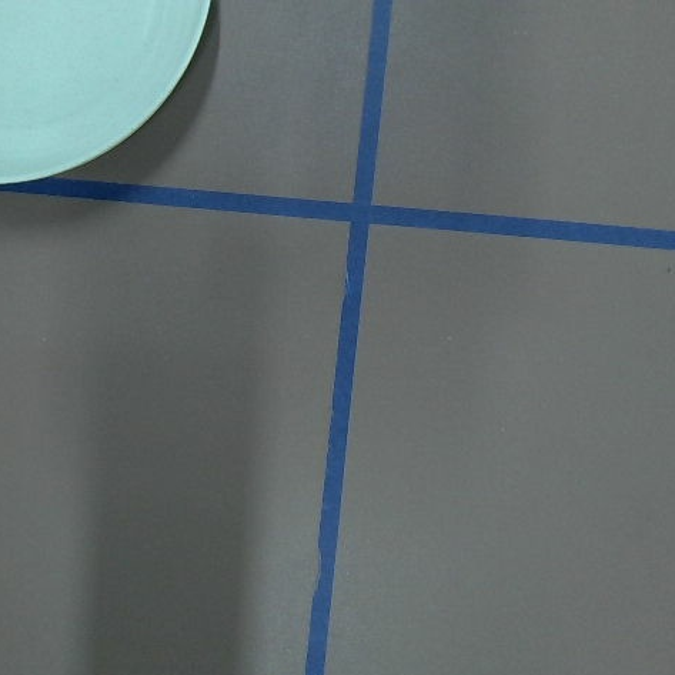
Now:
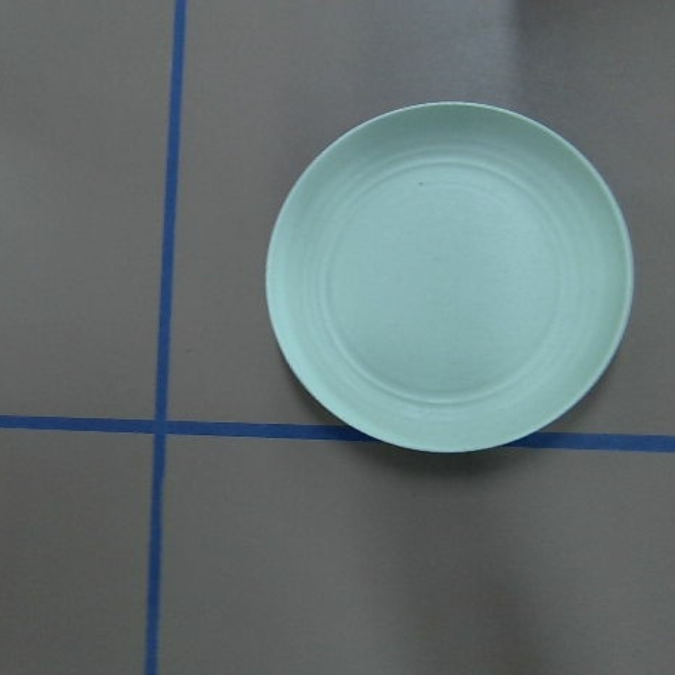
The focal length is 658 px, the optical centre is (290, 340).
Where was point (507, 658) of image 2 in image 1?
[50, 434]
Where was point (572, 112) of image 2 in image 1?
out of view
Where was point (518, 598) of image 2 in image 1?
[70, 368]
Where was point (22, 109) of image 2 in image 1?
out of view
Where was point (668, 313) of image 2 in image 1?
[266, 57]
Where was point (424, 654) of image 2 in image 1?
out of view
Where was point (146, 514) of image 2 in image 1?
out of view
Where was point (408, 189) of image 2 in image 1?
out of view
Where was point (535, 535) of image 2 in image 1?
[96, 299]
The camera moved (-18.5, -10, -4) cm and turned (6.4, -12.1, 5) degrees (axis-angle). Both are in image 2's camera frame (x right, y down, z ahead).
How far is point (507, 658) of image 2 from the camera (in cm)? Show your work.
Match in image 1: (50, 434)
Lens distortion: small
With the camera's turn undone = (50, 434) rotated by (-6.4, 12.1, -5) degrees = (206, 518)
Parallax in x = 206 − 507 = -301 px
Pixels from centre = 206 − 290 = -84 px
Depth = (focal length × move right − pixels from centre × move ahead) ÷ parallax = (658 × (-18.5) − (-84) × (-4)) ÷ (-301) = (-12173 − 336) ÷ (-301) = -12509 ÷ (-301) = 41.6 cm
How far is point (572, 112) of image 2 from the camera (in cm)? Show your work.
Match in image 1: out of view, so can't triangulate
Estimated depth ≈ 44.2 cm
